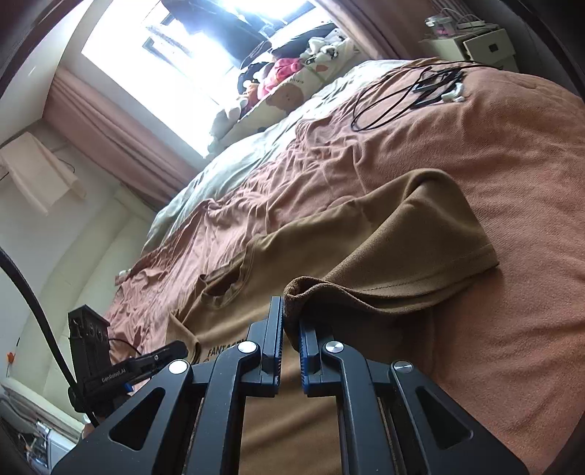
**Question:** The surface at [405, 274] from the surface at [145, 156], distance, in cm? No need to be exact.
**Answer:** Roughly 179 cm.

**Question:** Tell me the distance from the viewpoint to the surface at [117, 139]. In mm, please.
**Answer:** Roughly 1219 mm.

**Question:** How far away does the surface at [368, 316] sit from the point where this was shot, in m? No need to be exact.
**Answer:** Roughly 0.11 m.

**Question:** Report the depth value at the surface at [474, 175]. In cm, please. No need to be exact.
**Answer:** Roughly 14 cm.

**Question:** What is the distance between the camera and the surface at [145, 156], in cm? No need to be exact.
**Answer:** Roughly 136 cm.

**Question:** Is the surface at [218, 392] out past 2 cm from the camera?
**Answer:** Yes.

